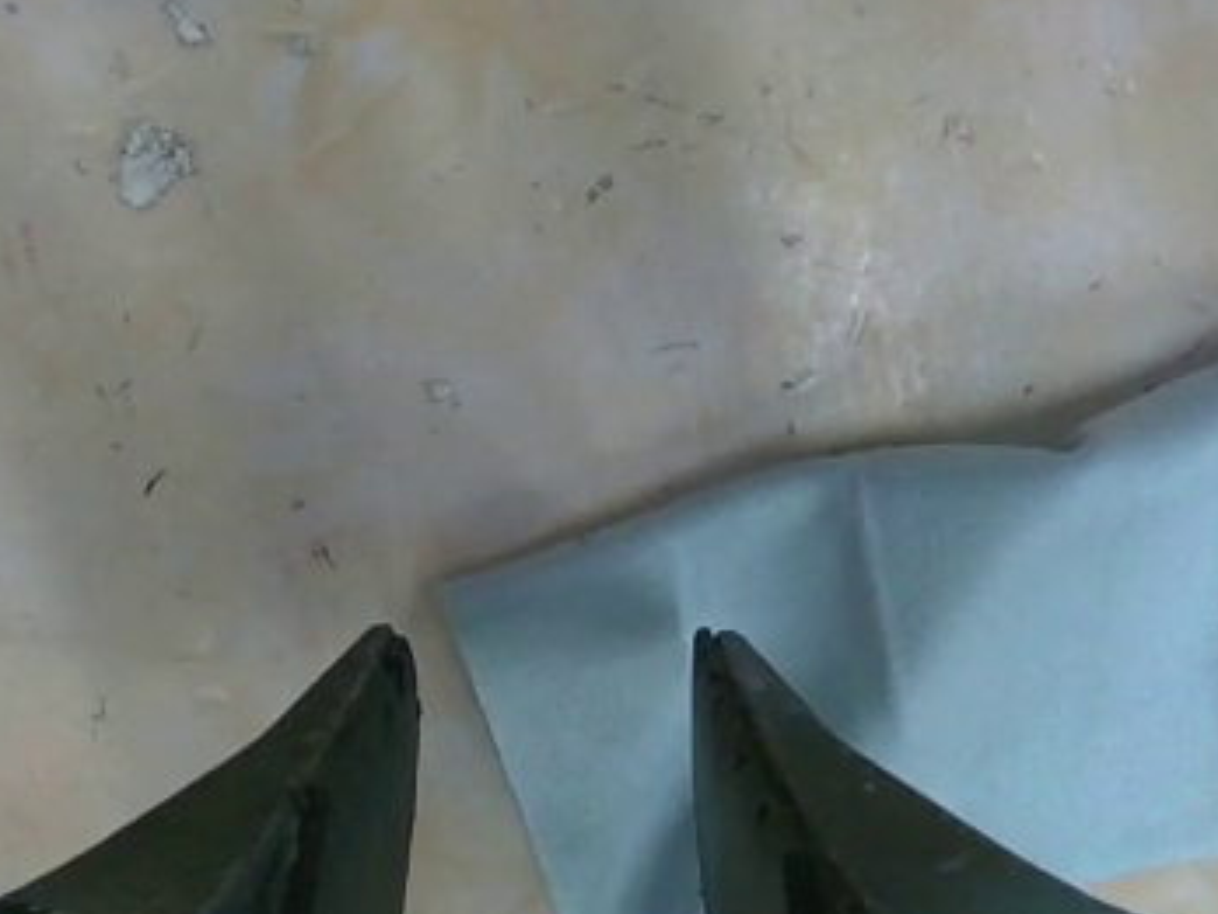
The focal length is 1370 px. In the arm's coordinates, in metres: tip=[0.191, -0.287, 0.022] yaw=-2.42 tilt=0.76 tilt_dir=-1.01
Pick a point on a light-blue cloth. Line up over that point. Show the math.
Light-blue cloth: pixel (1058, 632)
Where the gripper would land: (546, 653)
Offset right in the picture ~ 0.060 m
Offset up in the picture ~ 0.000 m
Picture right, in the arm's axes = (cos(yaw), sin(yaw)) = (cos(-2.42), sin(-2.42)) = (-0.751, -0.661)
Picture up, in the arm's axes = (-sin(yaw), cos(yaw)) = (0.661, -0.751)
Move = offset right * picture right + offset up * picture up = 0.060 * (-0.751, -0.661) + 0.000 * (0.661, -0.751) = (-0.045, -0.040) m
New position = tip + move = (0.191, -0.287) + (-0.045, -0.040) = (0.146, -0.327) m
Length of the move = sqrt((-0.045)**2 + (-0.040)**2) = 0.060 m
Lined up before moving (within 0.02 m)? 0.060 >= 0.02, so no
